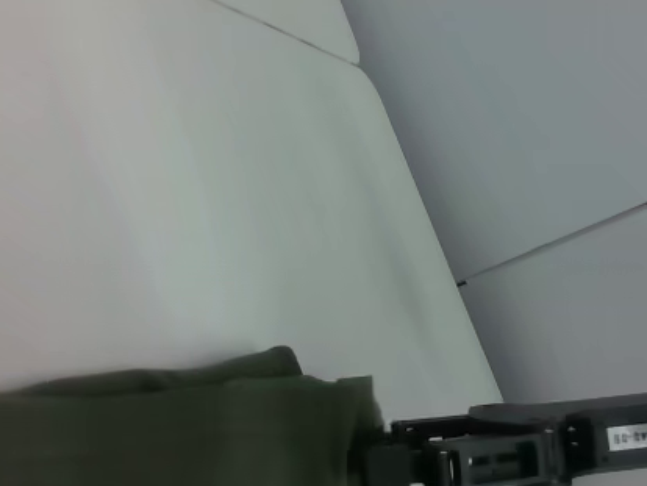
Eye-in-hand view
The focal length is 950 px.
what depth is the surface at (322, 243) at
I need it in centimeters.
58 centimeters
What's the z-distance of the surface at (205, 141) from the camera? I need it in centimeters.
50 centimeters
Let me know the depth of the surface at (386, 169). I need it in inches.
30 inches
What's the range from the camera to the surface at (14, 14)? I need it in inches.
16 inches
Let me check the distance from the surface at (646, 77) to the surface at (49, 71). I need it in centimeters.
51 centimeters
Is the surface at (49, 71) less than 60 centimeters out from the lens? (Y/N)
Y
